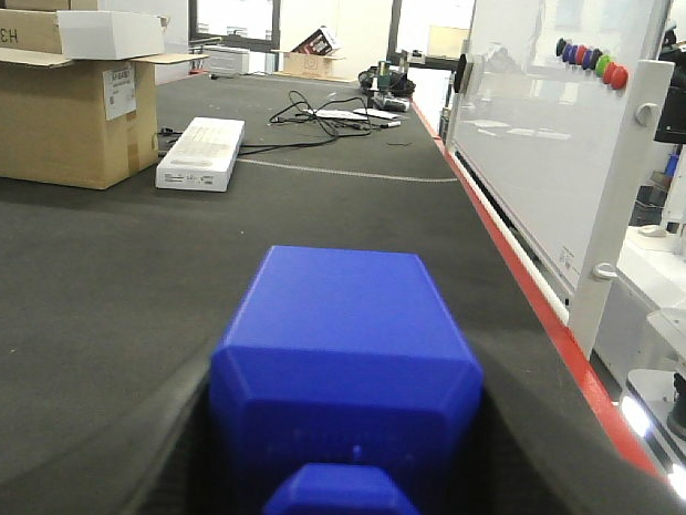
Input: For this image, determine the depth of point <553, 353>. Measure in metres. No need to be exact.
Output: 0.67 m
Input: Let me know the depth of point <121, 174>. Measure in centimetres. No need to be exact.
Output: 111 cm
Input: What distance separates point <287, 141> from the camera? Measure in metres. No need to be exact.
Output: 1.64 m
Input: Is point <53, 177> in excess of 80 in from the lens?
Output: no
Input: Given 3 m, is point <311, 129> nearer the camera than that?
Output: yes
